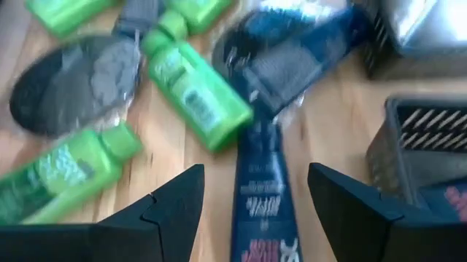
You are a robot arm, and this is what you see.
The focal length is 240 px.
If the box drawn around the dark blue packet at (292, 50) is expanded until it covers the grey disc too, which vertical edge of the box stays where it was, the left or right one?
Right

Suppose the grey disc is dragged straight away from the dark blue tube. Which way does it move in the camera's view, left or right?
Left

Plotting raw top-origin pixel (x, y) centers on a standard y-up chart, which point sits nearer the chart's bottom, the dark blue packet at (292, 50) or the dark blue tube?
The dark blue packet

